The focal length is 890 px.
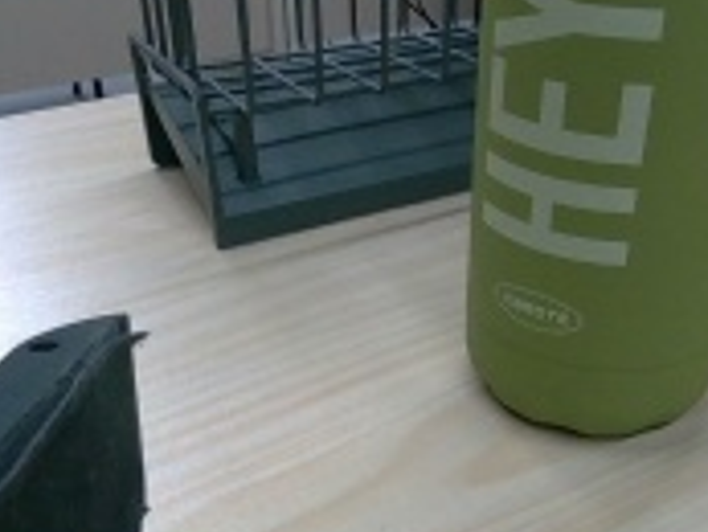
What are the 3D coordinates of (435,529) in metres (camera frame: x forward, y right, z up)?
(0.205, 0.019, -0.062)

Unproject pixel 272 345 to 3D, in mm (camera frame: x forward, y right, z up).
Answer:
(277, -25, -25)

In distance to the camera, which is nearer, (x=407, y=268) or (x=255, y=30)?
(x=407, y=268)

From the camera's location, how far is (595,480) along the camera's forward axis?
0.217m

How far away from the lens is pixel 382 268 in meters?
0.320

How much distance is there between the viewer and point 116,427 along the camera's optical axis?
9.5cm

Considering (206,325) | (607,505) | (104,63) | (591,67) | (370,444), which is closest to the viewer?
(591,67)

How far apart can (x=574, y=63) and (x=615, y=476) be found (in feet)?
0.339

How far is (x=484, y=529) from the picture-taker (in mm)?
205

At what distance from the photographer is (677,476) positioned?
0.715 feet

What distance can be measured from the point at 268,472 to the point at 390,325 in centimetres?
7.6

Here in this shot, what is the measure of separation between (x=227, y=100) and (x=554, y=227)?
19.3 centimetres

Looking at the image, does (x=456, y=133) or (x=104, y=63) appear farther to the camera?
(x=104, y=63)

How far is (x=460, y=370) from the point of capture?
26.2cm

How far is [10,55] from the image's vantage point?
1558 mm

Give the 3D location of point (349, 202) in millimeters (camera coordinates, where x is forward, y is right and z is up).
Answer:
(349, -1, 24)

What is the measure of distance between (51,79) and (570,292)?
1556 mm

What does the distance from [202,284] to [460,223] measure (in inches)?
4.11

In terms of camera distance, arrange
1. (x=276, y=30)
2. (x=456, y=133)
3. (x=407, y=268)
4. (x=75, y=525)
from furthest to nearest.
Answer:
(x=276, y=30), (x=456, y=133), (x=407, y=268), (x=75, y=525)

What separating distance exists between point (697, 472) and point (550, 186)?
0.085m

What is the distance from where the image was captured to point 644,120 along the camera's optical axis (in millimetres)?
183

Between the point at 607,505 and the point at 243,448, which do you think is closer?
the point at 607,505

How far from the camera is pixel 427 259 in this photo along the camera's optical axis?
0.323 m
